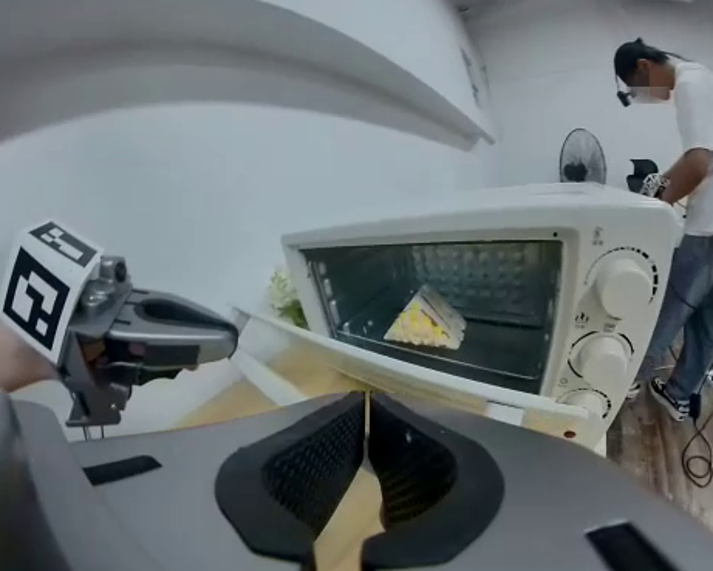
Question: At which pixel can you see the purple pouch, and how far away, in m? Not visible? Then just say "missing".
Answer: missing

Question: Point to a yellow food wedge, then give the depth in m. Not visible? Then just say "missing".
Answer: (427, 321), 0.281m

Question: Next, the distance between pixel (153, 188) and pixel (503, 178). Answer in a sentence.
Answer: That's roughly 2.981m.

